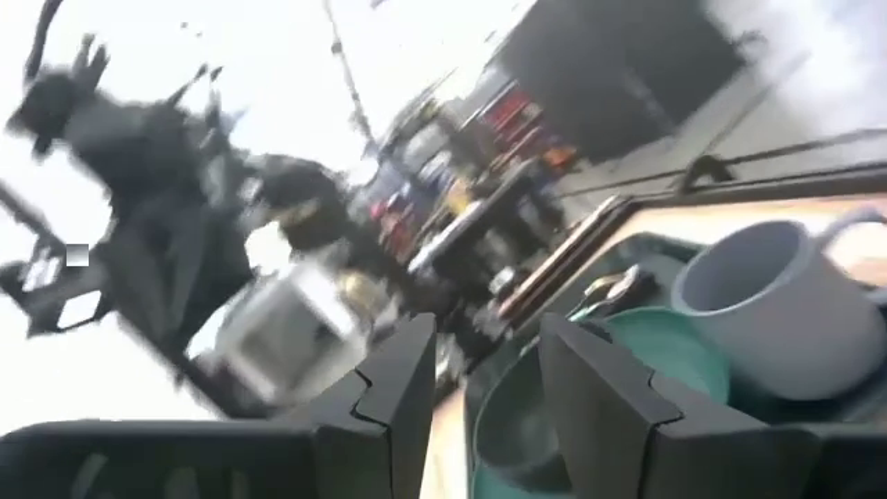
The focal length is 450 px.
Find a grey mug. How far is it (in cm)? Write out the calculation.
Position in the image: (769, 312)
Edge pixels: (773, 221), (799, 400)
Size in pixels = √((799 − 773)² + (400 − 221)²) = 181 px
Real size ≈ 11.3 cm
Depth = focal length × real size ÷ size in pixels = 450 × 11.3 ÷ 181 = 28.1 cm
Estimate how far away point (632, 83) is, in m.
3.917
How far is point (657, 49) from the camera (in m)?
3.812
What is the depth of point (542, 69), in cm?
402.3
